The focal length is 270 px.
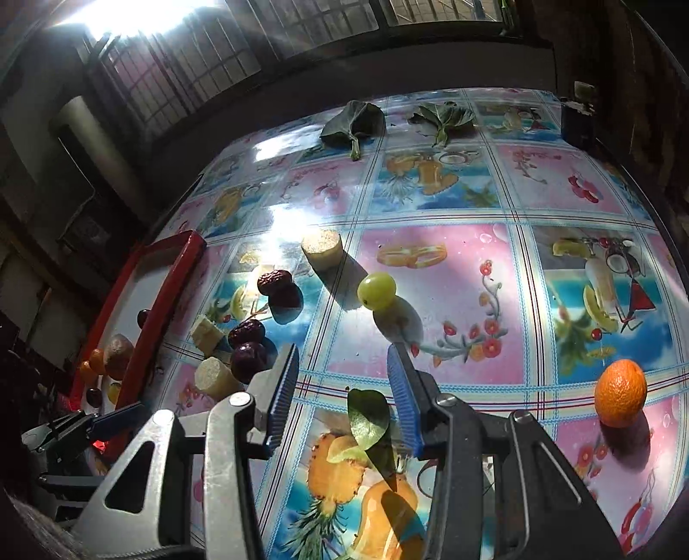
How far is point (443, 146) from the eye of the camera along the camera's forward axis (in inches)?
10.97

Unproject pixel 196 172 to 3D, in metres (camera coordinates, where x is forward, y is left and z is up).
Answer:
(1.503, 0.999, 0.765)

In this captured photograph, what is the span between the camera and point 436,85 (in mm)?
875

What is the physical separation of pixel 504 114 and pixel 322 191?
31.2 cm

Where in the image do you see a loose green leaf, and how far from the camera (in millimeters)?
[368,415], 136 millimeters

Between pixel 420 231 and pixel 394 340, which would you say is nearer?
pixel 394 340

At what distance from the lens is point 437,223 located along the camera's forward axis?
0.21 meters

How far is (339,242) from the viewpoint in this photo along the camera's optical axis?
0.663 ft

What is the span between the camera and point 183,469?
5.2 centimetres

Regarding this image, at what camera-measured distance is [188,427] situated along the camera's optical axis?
0.215 ft

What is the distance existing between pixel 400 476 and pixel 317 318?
121 millimetres

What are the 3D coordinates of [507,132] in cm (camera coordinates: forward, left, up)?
(26.4, -22.5, 20.5)

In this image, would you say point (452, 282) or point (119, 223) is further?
point (119, 223)

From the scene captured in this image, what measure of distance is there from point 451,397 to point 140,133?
2.44 metres

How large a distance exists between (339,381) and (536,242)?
177 millimetres

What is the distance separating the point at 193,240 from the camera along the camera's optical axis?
291mm

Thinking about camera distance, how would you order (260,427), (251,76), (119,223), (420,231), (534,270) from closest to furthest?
(260,427) < (534,270) < (420,231) < (251,76) < (119,223)

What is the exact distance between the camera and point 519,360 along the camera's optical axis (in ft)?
0.40
